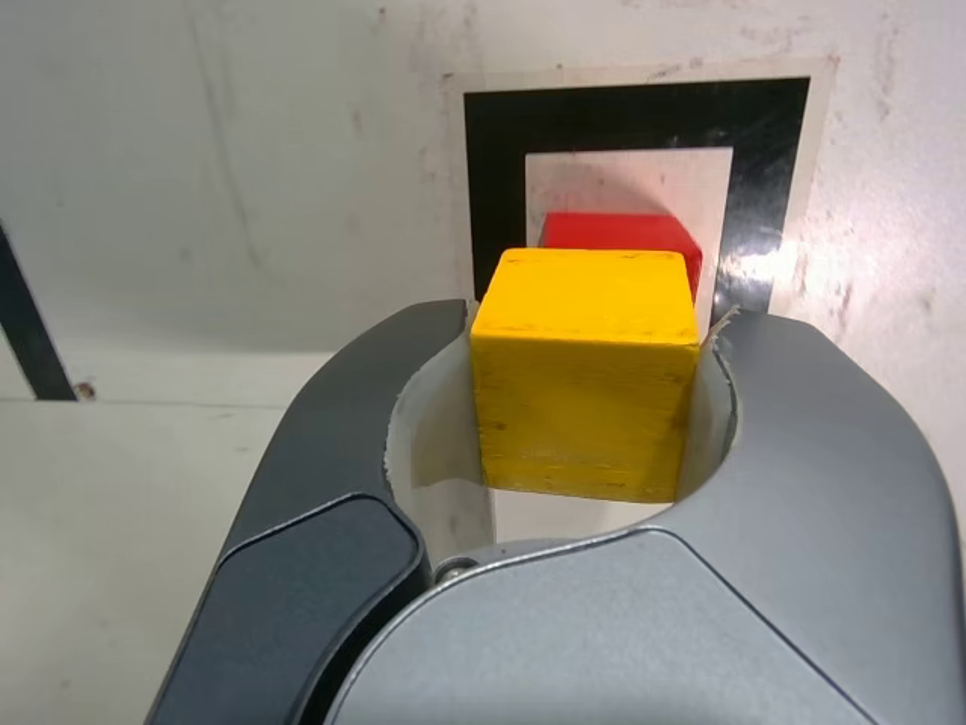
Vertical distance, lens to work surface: 7.4 inches
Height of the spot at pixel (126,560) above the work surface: 0.0 inches
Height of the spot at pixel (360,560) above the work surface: 5.6 inches
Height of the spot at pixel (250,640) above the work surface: 6.0 inches
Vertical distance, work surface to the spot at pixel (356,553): 5.5 inches
